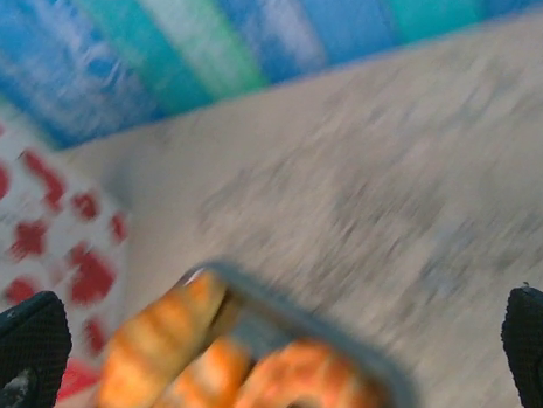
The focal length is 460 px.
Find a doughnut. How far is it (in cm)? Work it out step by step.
Position in the image: (301, 394)
Opposite edges: (241, 391), (381, 391)
Apparent size = 381 − 241 = 140 px
True size ≈ 9.9 cm
Depth = focal length × true size / apparent size = 460 × 9.9 / 140 = 32.5 cm
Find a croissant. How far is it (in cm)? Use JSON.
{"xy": [155, 347], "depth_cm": 37.1}
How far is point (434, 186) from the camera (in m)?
0.39
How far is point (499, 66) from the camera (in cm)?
44.1
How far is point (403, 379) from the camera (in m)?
0.30
